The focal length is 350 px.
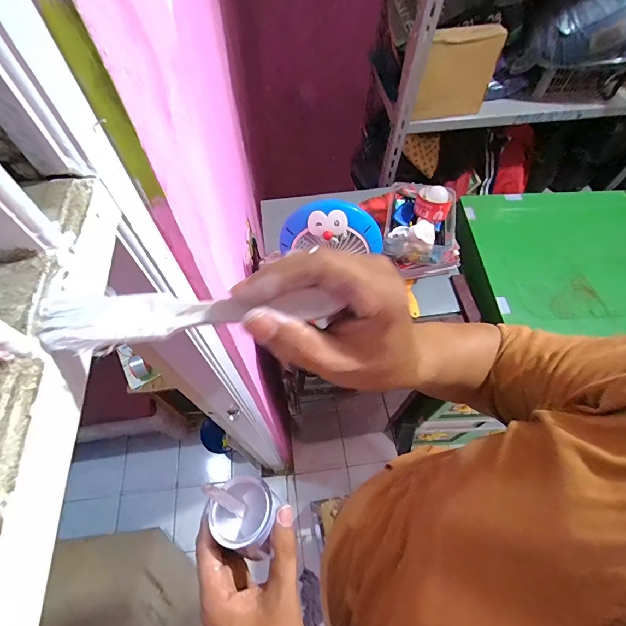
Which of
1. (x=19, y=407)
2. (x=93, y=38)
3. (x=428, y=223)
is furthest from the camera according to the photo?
(x=428, y=223)

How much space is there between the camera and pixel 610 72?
1.150 m

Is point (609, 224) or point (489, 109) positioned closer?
point (609, 224)

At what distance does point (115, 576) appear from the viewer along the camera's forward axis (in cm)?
116.8

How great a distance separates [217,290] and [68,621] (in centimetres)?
107.8

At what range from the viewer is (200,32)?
0.865 m

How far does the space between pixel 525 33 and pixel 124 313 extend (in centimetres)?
166.3

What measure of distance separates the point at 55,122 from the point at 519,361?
410mm

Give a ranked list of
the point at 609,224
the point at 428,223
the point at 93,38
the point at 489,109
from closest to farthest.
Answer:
1. the point at 93,38
2. the point at 428,223
3. the point at 609,224
4. the point at 489,109

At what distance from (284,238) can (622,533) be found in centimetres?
74.0

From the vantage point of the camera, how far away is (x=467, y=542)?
25.4cm

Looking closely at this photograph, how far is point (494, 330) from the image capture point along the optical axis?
389 mm

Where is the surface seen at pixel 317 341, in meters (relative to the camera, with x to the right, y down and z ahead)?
(0.002, 0.015, 0.186)

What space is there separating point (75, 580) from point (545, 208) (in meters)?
1.769

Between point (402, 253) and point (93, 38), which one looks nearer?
point (93, 38)

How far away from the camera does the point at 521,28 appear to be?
1.260 meters

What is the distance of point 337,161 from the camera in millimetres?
1817

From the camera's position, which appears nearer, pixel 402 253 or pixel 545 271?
pixel 402 253

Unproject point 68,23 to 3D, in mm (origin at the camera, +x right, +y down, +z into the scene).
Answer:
(-147, -173, 212)

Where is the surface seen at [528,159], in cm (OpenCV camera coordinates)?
(97.8, -69.8, 160.4)

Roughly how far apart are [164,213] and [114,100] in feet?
0.361

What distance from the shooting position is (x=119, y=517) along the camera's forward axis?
1948 mm

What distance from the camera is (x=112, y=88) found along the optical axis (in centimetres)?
24.5
